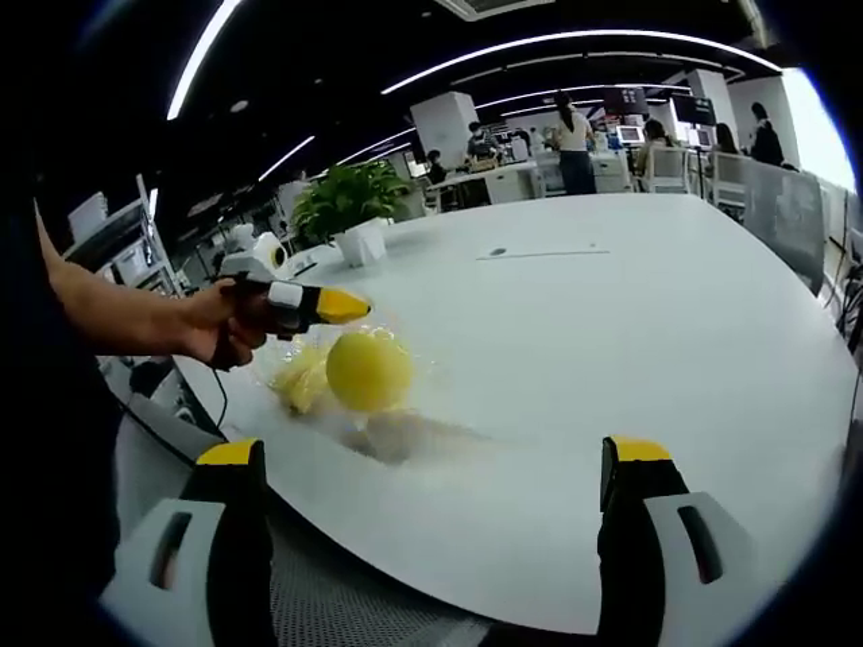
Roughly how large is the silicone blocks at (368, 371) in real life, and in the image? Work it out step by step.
Real size ~ 8.0 cm
Endpoints: (368, 330), (368, 413)
Size in the image = 413 - 330 = 83 px
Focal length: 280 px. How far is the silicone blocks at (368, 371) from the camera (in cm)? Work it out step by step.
Depth = focal length * real size / size in the image = 280 * 8.0 / 83 = 27.0 cm
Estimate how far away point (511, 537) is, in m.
0.153
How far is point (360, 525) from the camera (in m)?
0.191
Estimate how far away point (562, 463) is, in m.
0.192
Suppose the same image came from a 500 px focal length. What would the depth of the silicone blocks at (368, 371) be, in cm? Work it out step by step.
Depth = focal length * real size / size in the image = 500 * 8.0 / 83 = 48.2 cm
